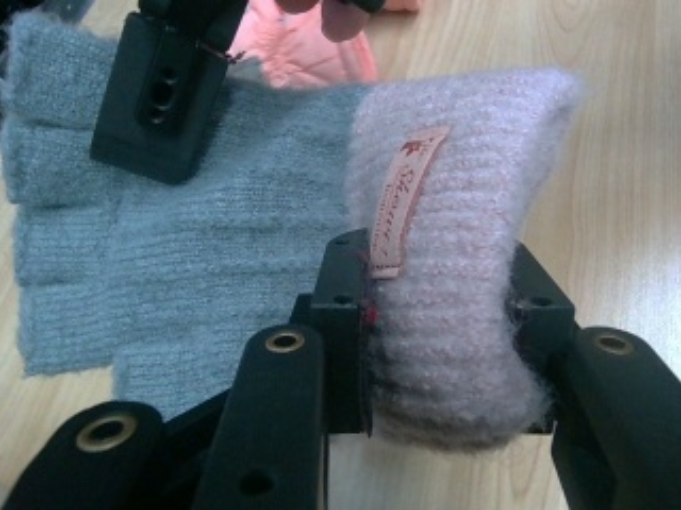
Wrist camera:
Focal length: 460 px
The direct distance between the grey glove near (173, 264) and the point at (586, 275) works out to 178 millimeters.
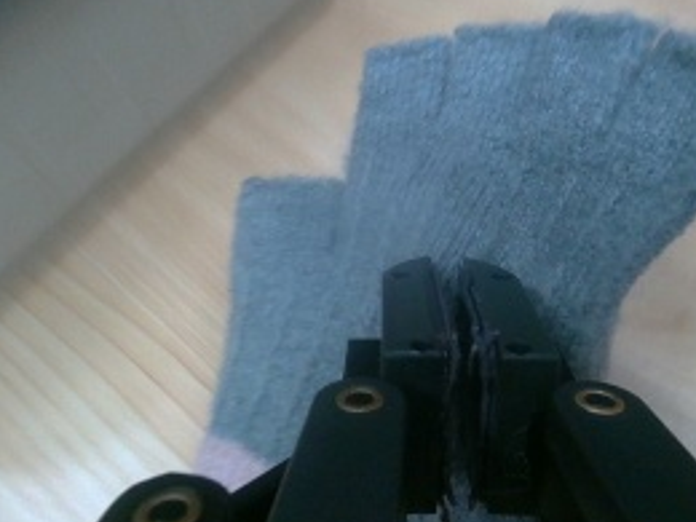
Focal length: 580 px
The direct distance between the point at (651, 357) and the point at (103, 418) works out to 143 millimeters.
